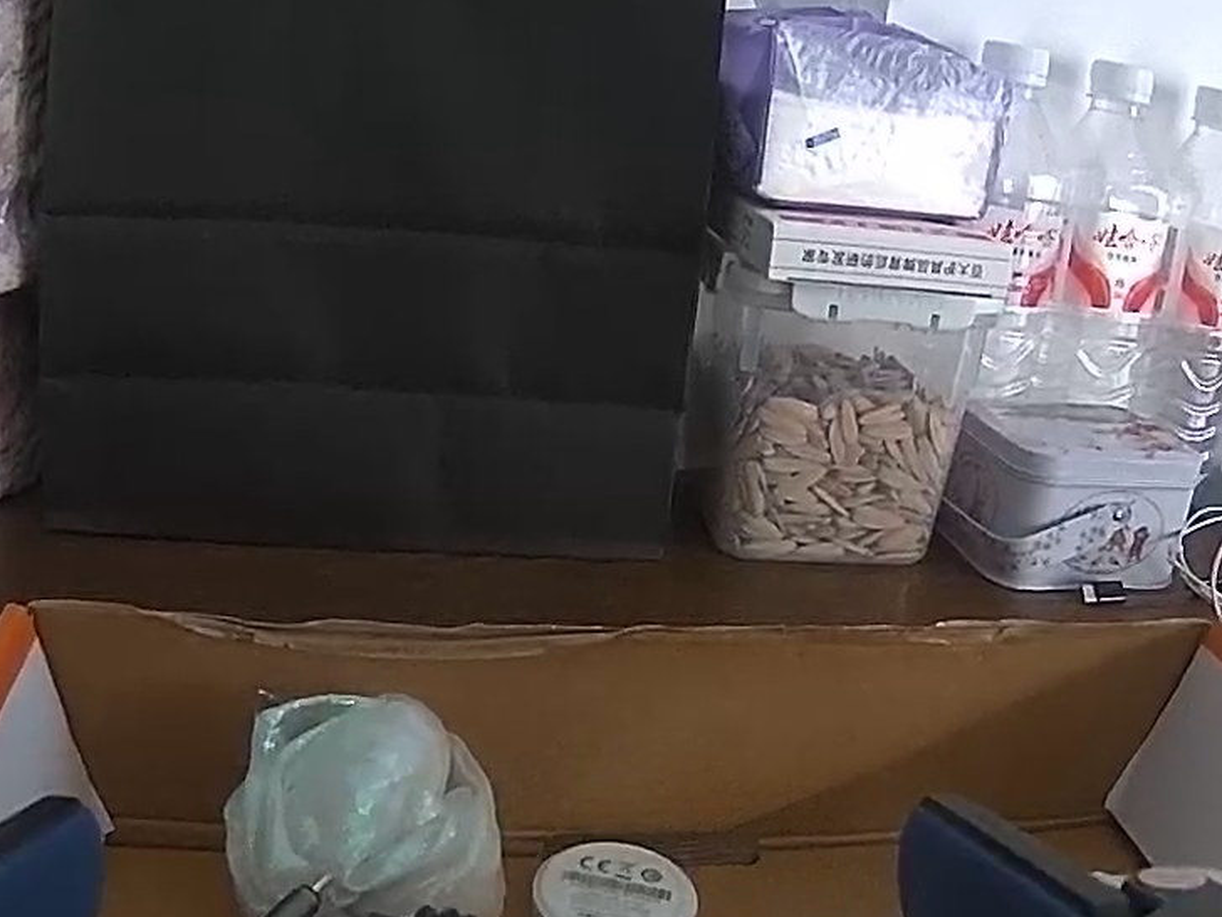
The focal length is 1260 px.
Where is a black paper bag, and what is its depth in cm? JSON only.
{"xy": [383, 115], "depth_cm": 44.6}
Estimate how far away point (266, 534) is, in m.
0.497
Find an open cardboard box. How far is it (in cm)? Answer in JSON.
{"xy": [645, 702], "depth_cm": 30.9}
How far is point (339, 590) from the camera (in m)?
0.471
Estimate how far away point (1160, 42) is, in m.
0.550
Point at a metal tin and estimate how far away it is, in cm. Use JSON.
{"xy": [1063, 494], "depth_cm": 49.1}
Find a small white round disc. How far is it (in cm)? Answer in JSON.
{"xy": [615, 901], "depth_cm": 29.4}
